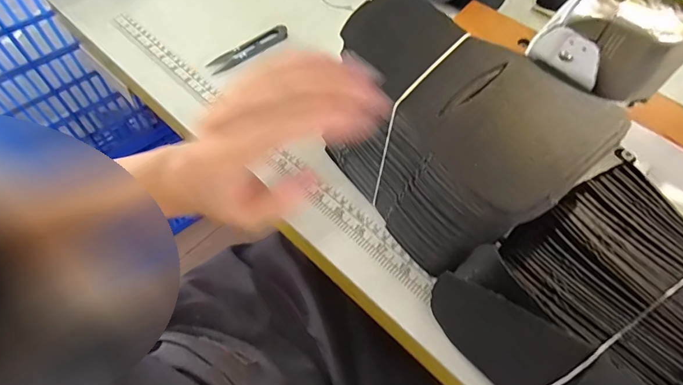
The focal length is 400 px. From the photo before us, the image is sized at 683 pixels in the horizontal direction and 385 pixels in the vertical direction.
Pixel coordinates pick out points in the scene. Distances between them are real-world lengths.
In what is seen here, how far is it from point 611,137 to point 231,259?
417 millimetres

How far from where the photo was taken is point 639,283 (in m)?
0.243

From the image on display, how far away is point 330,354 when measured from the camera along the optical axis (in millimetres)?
441

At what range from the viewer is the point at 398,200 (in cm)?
31.9

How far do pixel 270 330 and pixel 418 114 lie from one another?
304mm

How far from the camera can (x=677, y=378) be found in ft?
0.711

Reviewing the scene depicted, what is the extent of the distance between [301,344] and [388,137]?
27.0 cm

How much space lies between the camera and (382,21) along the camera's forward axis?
0.925ft

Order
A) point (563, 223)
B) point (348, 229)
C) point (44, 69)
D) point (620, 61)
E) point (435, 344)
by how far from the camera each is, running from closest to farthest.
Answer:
1. point (620, 61)
2. point (563, 223)
3. point (435, 344)
4. point (348, 229)
5. point (44, 69)

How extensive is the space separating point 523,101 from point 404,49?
0.295 feet

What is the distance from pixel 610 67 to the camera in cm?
24.5

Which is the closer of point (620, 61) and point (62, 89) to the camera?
point (620, 61)

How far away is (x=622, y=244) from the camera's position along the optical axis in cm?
26.4

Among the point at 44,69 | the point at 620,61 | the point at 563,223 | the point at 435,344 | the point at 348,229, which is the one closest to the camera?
the point at 620,61

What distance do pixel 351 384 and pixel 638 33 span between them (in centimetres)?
38.5

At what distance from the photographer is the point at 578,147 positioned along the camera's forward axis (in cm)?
23.0

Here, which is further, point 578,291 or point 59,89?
point 59,89

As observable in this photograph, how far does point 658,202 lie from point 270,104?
0.877ft

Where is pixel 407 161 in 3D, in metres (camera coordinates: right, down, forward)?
(0.047, -0.022, 0.290)

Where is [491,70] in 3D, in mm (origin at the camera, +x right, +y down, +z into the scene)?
(96, -78, 262)

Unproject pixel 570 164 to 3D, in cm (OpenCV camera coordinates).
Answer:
(12.5, -1.5, 22.5)

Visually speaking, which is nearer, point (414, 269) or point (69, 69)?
point (414, 269)

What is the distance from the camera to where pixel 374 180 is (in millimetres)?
339
